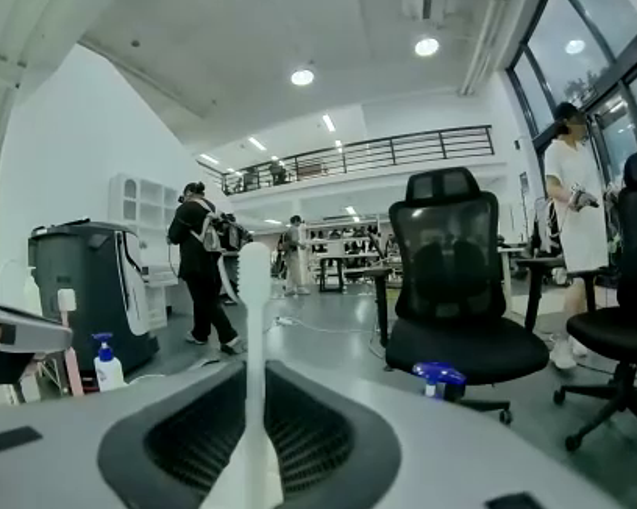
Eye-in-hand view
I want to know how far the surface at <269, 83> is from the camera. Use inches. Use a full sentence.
The surface at <269, 83> appears at a camera distance of 200.9 inches.
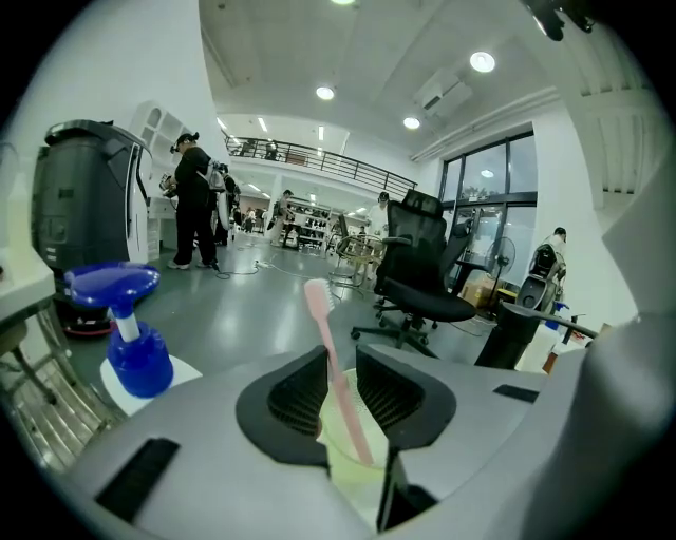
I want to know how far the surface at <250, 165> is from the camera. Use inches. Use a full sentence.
The surface at <250, 165> appears at a camera distance of 172.3 inches.
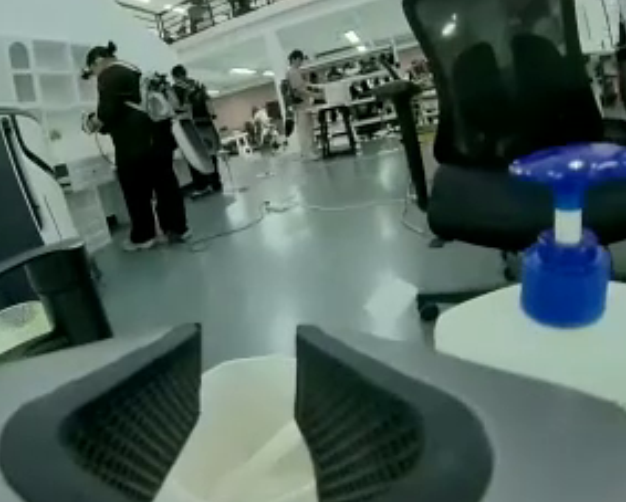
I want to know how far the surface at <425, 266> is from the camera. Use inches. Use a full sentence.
The surface at <425, 266> appears at a camera distance of 55.2 inches.
